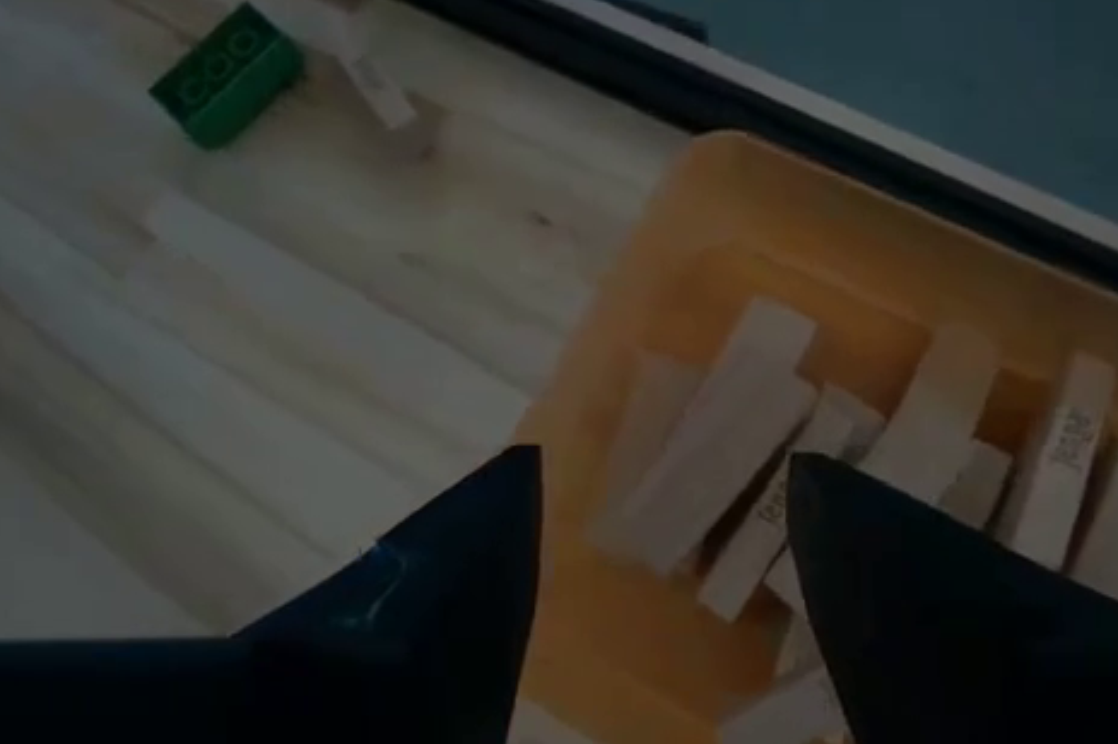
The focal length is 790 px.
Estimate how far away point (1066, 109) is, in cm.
116.9
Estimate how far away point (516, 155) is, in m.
0.34
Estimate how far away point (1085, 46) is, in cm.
119.3
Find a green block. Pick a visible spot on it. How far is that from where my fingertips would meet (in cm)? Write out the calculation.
Where the fingertips would meet: at (676, 477), depth ≈ 10.9 cm
Green block: at (242, 66), depth ≈ 35.7 cm
Ahead = object depth - fingertip depth = 35.7 - 10.9 = 24.8 cm
Right of the fingertips ≈ -17.5 cm
Down from the fingertips ≈ -14.6 cm
Distance = √(ahead² + right² + down²) = √(24.8² + (-17.5)² + (-14.6)²) = 33.7 cm
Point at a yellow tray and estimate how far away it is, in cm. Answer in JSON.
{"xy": [762, 227], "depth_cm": 30.7}
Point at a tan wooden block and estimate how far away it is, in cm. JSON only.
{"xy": [1044, 497], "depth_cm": 23.7}
